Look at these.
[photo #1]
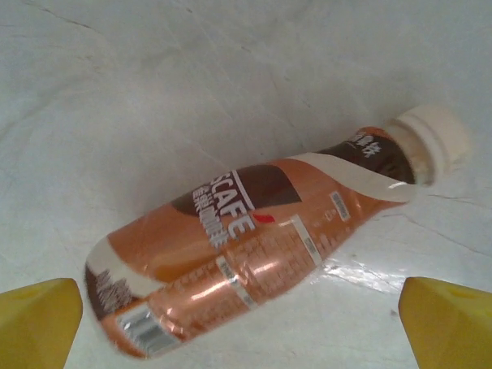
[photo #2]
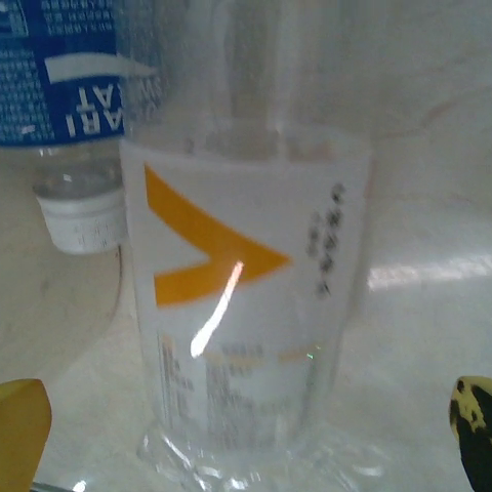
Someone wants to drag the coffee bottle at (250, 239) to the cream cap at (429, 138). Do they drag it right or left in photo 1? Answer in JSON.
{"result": "right"}
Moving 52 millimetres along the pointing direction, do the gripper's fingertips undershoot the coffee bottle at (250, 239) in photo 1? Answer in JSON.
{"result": false}
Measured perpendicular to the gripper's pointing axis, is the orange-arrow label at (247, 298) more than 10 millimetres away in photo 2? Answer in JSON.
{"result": true}
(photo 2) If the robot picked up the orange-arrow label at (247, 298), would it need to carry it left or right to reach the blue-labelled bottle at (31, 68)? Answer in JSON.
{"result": "left"}
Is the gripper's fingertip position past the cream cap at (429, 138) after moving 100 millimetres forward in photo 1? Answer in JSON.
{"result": true}
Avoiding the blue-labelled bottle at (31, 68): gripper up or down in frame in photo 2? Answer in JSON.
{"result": "down"}
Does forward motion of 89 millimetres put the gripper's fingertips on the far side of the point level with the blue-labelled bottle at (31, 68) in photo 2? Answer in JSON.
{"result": true}
